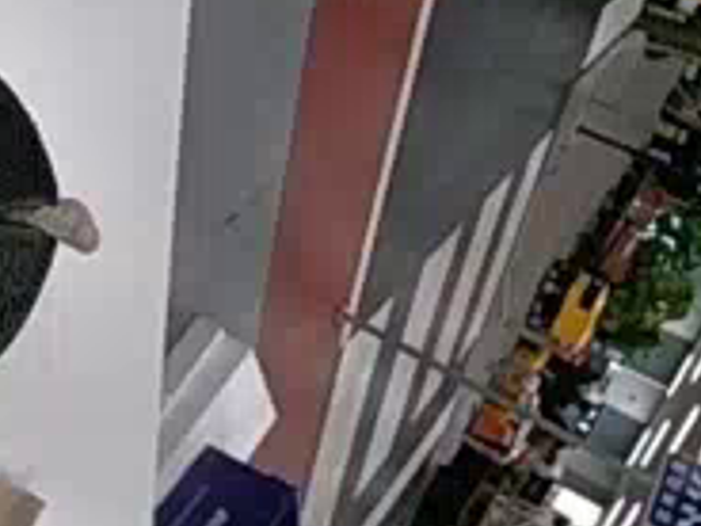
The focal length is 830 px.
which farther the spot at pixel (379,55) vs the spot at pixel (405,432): The spot at pixel (405,432).
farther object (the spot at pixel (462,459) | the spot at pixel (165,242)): The spot at pixel (462,459).
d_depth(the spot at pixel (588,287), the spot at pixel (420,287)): 4.5 m.
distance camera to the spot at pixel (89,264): 0.6 m.
